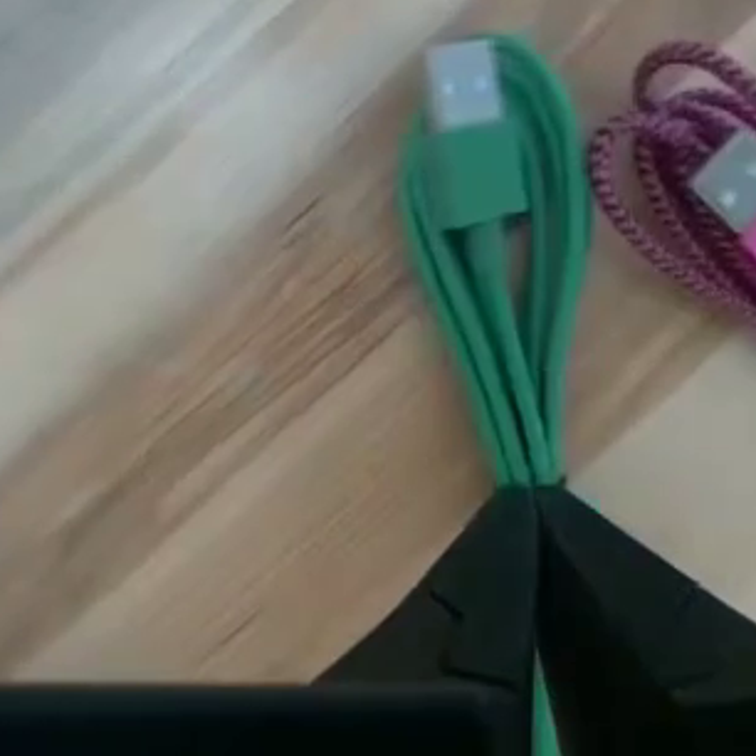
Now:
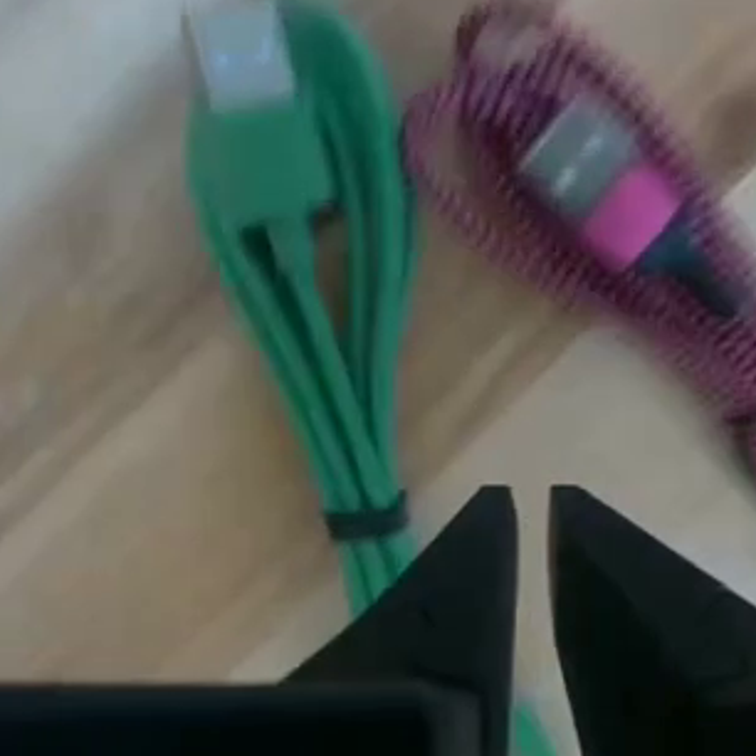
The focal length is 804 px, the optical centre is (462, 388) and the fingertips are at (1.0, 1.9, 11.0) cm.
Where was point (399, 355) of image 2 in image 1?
[571, 342]
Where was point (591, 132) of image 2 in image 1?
[751, 159]
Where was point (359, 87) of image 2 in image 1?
[553, 116]
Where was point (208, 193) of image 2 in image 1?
[419, 198]
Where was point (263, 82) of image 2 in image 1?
[478, 107]
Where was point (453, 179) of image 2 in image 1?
[627, 199]
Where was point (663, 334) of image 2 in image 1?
out of view
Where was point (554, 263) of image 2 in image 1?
[709, 273]
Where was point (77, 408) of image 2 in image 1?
[288, 384]
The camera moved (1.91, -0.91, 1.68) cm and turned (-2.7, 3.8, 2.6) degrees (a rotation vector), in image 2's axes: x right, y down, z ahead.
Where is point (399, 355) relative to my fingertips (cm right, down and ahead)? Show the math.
Match in image 1: (571, 342)
Lens distortion: small
With the camera's turn undone = (571, 342) rotated by (2.7, -3.8, -2.6) degrees = (514, 301)
Parallax in x = 514 − 399 = 115 px
Pixels from centre = 514 − 462 = 52 px
Depth = (focal length × move right − pixels from centre × move ahead) / parallax = (804 × 1.91 − 52 × 1.68) / 115 = (1535.64 − 87.36) / 115 = 1448.28 / 115 = 12.6 cm
Right of the camera = (x − centre x) × depth / focal length = (399 − 462) × 12.6 / 804 = -1.0 cm
Down from the camera = (y − centre y) × depth / focal length = (355 − 388) × 12.6 / 804 = -0.5 cm
From the fingertips = (right, down, depth) − fingertips = (-1.0, -0.5, 12.6) − (1.0, 1.9, 11.0) = (-2.0, -2.4, 1.6) cm
Between the fingers? no
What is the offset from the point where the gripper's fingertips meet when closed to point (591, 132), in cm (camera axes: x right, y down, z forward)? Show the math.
Match in image 1: (751, 159)
Lens distortion: small
With the camera's turn undone = (751, 159) rotated by (2.7, -3.8, -2.6) degrees = (685, 111)
Parallax in x = 685 − 591 = 94 px
Pixels from centre = 685 − 462 = 223 px
Depth = (focal length × move right − pixels from centre × move ahead) / parallax = (804 × 1.91 − 223 × 1.68) / 94 = (1535.64 − 374.64) / 94 = 1161 / 94 = 12.4 cm
Right of the camera = (x − centre x) × depth / focal length = (591 − 462) × 12.4 / 804 = 2.0 cm
Down from the camera = (y − centre y) × depth / focal length = (132 − 388) × 12.4 / 804 = -3.9 cm
From the fingertips = (right, down, depth) − fingertips = (2.0, -3.9, 12.4) − (1.0, 1.9, 11.0) = (1.0, -5.8, 1.4) cm
Between the fingers? no
